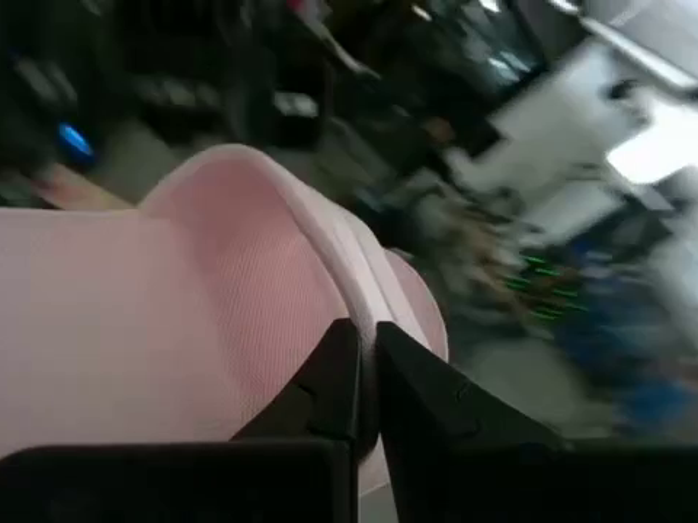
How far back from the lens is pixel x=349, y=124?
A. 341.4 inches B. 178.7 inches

B

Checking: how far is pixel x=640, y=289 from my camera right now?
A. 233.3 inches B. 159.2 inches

B

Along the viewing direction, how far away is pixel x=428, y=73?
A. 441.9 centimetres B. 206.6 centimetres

A

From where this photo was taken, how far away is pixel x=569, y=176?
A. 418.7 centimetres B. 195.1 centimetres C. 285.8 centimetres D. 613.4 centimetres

A

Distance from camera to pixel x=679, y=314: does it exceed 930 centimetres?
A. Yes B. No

B

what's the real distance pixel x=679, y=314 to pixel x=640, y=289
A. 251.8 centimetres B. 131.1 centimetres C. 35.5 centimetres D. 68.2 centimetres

C

